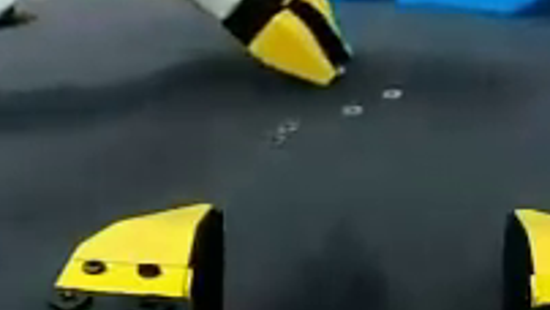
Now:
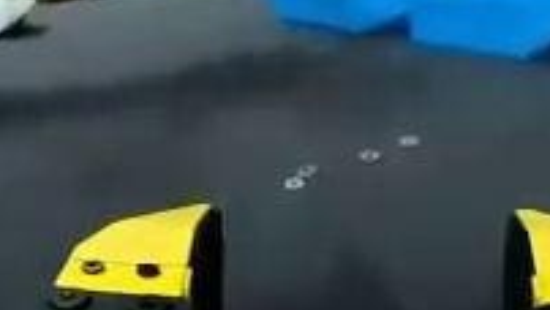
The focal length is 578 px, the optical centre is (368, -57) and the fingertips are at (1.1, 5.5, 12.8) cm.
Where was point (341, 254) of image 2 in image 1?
[336, 232]
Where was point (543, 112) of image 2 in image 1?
[532, 72]
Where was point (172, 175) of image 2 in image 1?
[168, 162]
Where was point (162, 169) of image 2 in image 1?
[157, 157]
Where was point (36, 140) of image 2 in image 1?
[31, 132]
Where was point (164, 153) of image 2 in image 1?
[160, 141]
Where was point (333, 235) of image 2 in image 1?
[327, 212]
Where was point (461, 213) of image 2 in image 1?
[454, 181]
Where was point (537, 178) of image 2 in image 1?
[528, 140]
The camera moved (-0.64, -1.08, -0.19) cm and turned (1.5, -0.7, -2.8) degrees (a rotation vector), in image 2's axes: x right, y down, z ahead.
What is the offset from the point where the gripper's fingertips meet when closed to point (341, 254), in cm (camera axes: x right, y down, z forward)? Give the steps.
Match in image 1: (336, 232)
Lens distortion: too large to triangulate
Depth: about 19.8 cm
Right of the camera: about -1.0 cm
Down from the camera: about 11.9 cm
Offset = (right, down, depth) - fingertips = (-1.0, 11.9, 19.8) - (1.1, 5.5, 12.8) = (-2.1, 6.4, 7.0) cm
Between the fingers? no
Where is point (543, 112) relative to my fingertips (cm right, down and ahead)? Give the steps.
Match in image 1: (532, 72)
Lens distortion: too large to triangulate
Depth: about 32.5 cm
Right of the camera: about 10.4 cm
Down from the camera: about 10.1 cm
Offset = (right, down, depth) - fingertips = (10.4, 10.1, 32.5) - (1.1, 5.5, 12.8) = (9.3, 4.6, 19.7) cm
Between the fingers? no
